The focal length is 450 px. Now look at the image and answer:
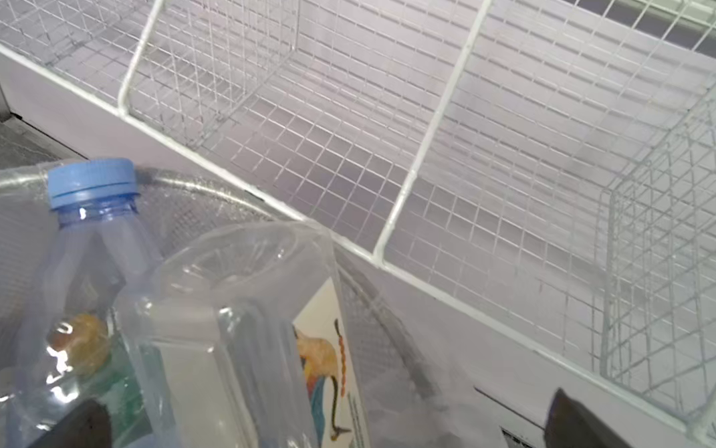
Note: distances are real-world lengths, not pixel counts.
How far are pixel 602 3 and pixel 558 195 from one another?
12.7cm

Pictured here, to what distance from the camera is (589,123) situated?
272mm

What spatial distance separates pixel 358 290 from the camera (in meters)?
0.19

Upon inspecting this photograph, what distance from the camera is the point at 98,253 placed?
0.16 m

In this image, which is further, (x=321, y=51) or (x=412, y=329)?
(x=321, y=51)

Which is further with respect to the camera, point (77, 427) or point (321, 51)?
point (321, 51)

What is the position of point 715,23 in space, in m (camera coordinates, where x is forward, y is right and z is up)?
(0.207, 0.161, 0.086)

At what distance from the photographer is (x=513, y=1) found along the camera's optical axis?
242mm

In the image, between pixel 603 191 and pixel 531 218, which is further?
pixel 531 218

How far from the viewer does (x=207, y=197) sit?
187 mm

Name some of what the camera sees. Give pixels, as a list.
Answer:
- cream label [208,422]

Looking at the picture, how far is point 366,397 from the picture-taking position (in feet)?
0.61

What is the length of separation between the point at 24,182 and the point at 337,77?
8.20 inches

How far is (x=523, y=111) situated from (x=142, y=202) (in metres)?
0.23

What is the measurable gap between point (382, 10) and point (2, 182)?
0.727ft

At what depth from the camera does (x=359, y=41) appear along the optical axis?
0.30m

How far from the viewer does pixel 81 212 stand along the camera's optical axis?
0.529 feet

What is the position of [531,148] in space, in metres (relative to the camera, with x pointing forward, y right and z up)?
(0.299, 0.113, 0.048)
